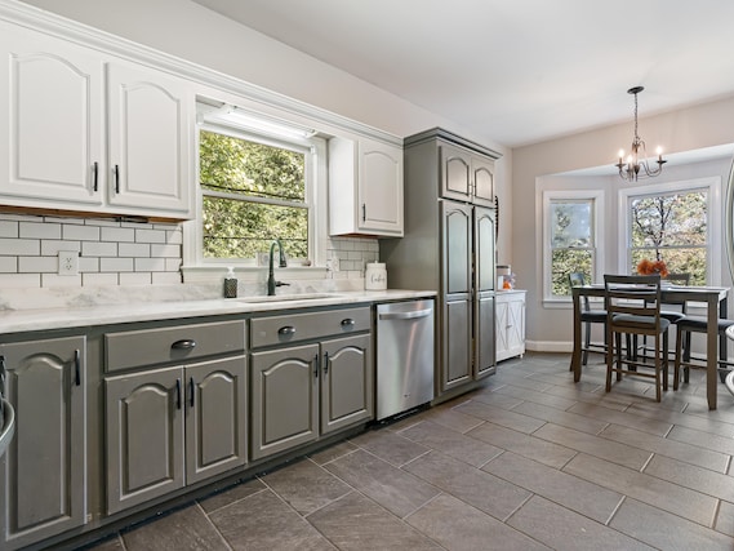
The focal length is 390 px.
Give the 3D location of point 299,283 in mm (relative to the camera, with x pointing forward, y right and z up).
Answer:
(3010, -514, -60)

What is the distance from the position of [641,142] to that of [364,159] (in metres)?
3.33

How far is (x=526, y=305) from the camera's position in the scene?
17.6 feet

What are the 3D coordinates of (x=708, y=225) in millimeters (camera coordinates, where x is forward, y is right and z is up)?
(4503, 3948, 580)

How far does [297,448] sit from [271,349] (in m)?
0.64

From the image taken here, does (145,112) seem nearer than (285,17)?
Yes

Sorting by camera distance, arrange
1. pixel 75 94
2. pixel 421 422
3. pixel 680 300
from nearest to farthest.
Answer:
pixel 75 94
pixel 421 422
pixel 680 300

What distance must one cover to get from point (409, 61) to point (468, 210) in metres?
1.34

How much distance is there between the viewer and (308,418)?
7.55 ft

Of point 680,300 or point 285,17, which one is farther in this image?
point 680,300

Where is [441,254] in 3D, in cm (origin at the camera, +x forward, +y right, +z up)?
(317, 61, 17)

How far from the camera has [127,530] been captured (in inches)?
67.0

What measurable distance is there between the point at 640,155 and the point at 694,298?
6.36 feet

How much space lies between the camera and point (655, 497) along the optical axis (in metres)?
1.90

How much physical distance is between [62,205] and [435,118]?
365 cm

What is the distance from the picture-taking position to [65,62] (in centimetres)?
177

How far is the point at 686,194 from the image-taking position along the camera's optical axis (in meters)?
4.66

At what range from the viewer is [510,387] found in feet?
12.1

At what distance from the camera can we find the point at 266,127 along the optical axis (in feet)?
8.96

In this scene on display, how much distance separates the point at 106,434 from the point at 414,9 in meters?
2.94

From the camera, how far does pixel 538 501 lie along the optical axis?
6.16 feet

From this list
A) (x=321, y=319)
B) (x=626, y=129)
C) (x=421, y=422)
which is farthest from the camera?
(x=626, y=129)

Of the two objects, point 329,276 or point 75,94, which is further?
point 329,276
